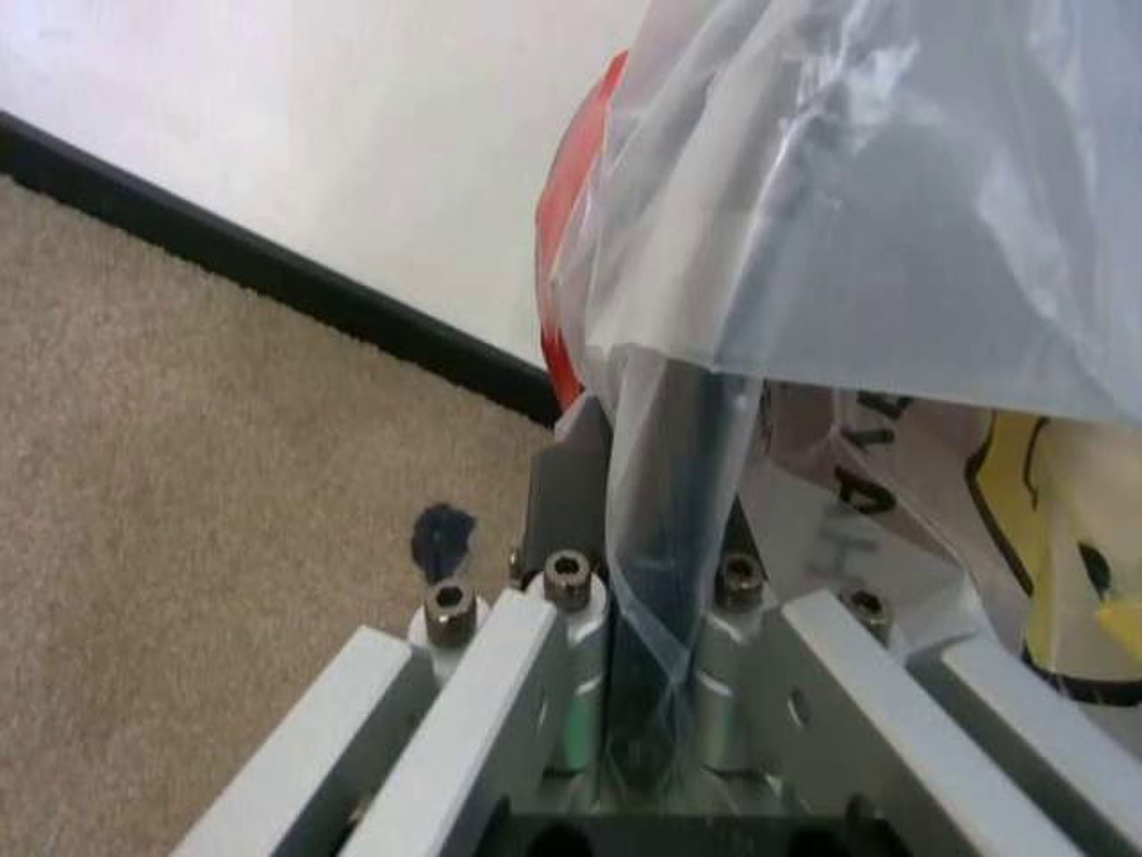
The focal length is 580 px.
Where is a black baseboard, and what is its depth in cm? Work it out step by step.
Pixel: (266, 268)
Opposite edges: (264, 295), (286, 249)
Span in pixels = √((286 − 264)² + (295 − 249)²) = 51 px
Actual span ≈ 4.5 cm
Distance = focal length × actual span / span in pixels = 580 × 4.5 / 51 = 51.2 cm
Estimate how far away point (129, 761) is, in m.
0.348
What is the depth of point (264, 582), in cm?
42.5
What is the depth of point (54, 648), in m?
0.361
